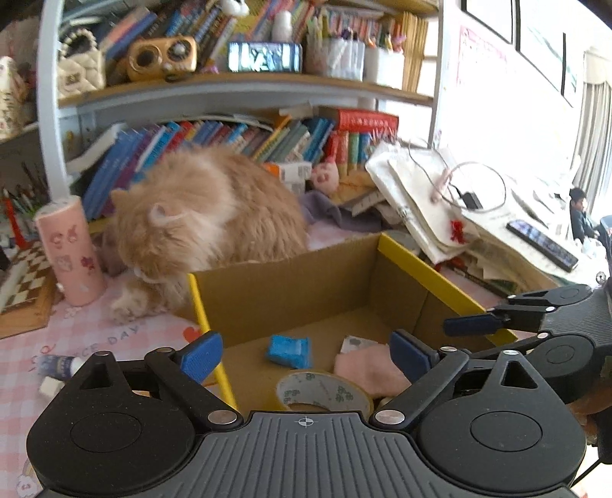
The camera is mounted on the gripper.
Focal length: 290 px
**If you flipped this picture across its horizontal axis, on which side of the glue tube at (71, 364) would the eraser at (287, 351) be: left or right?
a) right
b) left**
a)

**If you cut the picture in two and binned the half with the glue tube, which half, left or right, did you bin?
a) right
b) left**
b)

